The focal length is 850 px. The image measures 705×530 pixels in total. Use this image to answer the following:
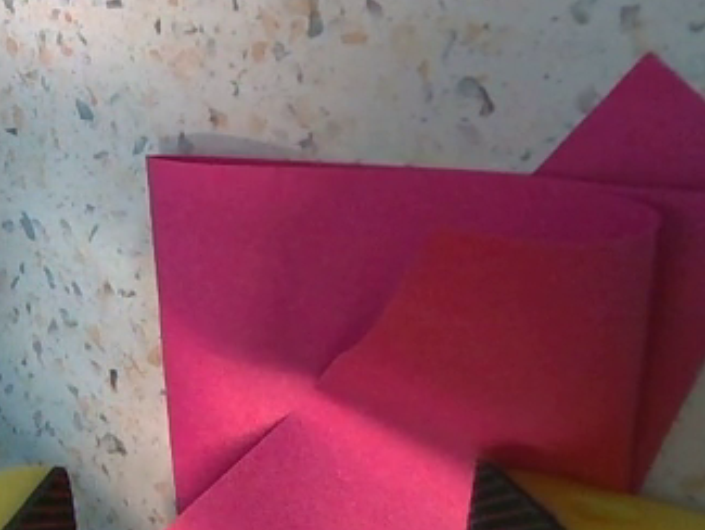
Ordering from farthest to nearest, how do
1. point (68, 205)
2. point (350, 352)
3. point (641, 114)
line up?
point (68, 205)
point (350, 352)
point (641, 114)

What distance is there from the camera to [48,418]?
0.15 m

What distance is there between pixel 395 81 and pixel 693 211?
33 mm

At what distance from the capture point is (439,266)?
0.300 feet

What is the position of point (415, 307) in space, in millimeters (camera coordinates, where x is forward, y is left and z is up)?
(94, -7, -4)

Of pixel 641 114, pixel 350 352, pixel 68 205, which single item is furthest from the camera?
pixel 68 205

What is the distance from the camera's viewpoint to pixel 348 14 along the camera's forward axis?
0.304 feet

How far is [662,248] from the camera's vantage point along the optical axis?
7.9 centimetres

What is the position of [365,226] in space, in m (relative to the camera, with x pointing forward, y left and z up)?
(0.096, -0.001, 0.004)

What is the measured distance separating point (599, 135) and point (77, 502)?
0.368 feet

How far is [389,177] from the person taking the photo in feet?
0.30

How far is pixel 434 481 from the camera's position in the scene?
0.10 meters

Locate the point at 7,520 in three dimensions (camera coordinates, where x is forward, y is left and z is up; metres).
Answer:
(0.075, 0.031, -0.023)

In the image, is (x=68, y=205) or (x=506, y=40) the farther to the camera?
(x=68, y=205)

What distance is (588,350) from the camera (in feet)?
0.28

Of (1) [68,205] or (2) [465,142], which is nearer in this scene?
(2) [465,142]

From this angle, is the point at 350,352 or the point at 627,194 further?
the point at 350,352

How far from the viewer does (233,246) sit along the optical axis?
0.354 ft

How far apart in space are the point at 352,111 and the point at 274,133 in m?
0.01

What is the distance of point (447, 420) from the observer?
96 millimetres

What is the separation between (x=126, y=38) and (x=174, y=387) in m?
0.05

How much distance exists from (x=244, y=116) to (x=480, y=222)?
0.114 feet

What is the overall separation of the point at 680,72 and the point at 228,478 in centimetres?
7.9
